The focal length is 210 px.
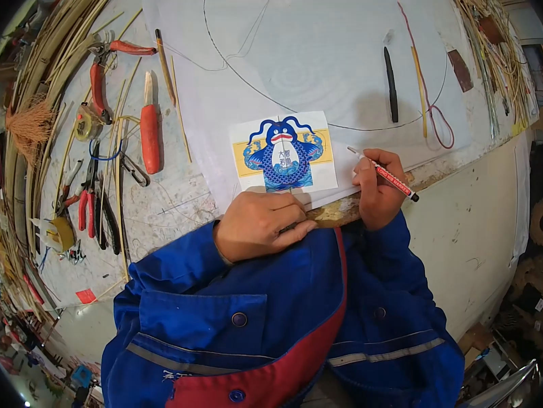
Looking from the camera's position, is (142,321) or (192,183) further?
(192,183)

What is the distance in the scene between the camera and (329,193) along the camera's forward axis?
0.326m

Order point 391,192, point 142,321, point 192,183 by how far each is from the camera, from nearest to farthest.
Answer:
point 142,321 < point 391,192 < point 192,183

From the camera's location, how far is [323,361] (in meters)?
0.132

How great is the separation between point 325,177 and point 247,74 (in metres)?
0.199

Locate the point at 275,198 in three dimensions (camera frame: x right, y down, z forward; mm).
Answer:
(5, -7, 277)

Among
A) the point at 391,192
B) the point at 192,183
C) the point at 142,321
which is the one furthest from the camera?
the point at 192,183

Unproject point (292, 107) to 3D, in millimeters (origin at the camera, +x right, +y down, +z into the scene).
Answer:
(31, -144, 289)

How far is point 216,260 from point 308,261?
0.125 m

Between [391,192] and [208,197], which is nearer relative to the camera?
[391,192]

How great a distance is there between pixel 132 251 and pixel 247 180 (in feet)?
0.901

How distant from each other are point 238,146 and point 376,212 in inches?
8.62

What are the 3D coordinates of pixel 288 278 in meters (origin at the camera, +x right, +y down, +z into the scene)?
(0.019, 0.084, 0.226)

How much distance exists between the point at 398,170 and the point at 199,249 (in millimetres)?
292

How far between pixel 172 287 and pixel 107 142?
0.277 meters

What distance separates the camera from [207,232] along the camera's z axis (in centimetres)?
29.3

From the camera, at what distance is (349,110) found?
11.46 inches

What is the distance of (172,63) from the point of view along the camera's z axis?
0.844ft

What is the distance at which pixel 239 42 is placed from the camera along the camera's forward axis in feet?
0.836

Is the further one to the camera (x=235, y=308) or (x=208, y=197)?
(x=208, y=197)

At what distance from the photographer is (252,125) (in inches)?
11.56

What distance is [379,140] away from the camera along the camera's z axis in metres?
0.307

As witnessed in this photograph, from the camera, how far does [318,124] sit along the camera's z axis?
0.975ft
